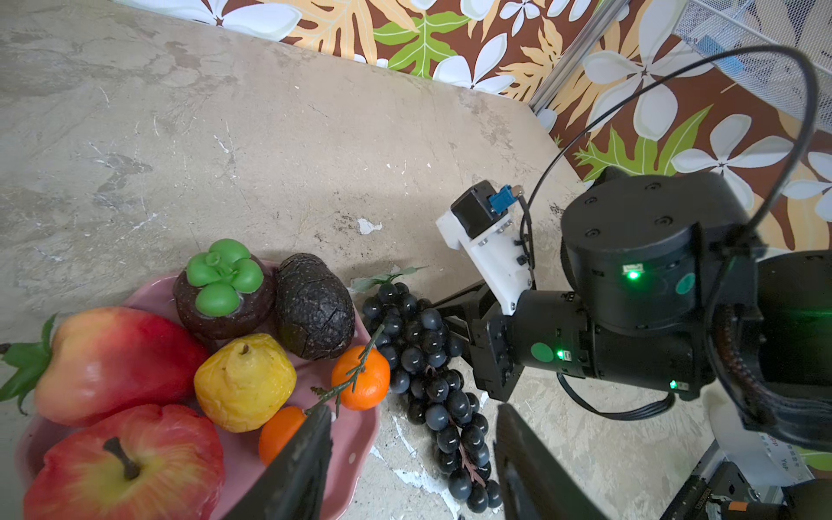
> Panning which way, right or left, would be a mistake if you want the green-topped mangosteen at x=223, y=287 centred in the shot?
Right
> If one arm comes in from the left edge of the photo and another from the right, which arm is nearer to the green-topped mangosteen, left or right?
Left
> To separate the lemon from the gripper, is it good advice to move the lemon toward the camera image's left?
Yes
